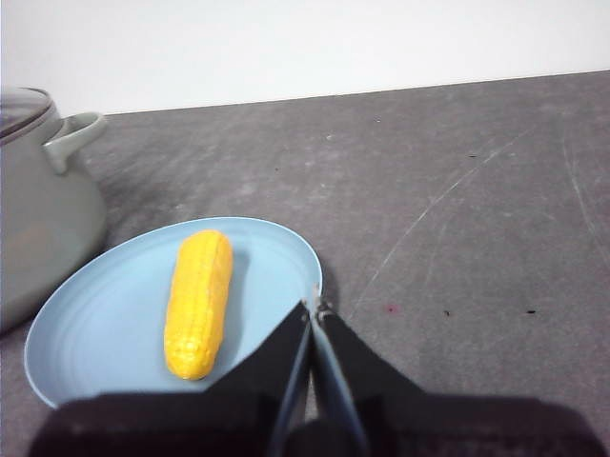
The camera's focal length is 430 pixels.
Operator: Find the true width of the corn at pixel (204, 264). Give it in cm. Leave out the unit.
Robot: 3.6
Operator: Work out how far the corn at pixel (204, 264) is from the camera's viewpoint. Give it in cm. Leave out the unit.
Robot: 30.2
